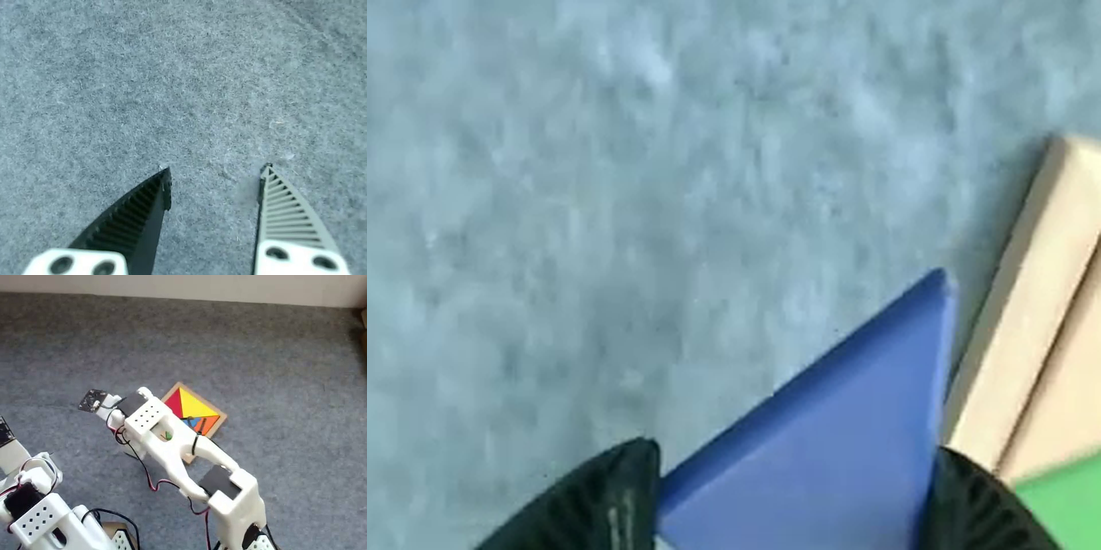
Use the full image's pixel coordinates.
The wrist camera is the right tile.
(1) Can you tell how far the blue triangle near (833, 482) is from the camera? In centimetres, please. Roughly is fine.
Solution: 11 centimetres
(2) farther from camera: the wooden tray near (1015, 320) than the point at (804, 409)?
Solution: yes
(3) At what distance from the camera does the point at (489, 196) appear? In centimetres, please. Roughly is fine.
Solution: 15 centimetres
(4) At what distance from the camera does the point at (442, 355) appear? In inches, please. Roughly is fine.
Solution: 6 inches
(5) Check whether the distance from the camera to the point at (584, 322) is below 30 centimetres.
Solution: yes
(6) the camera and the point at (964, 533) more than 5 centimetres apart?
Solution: yes
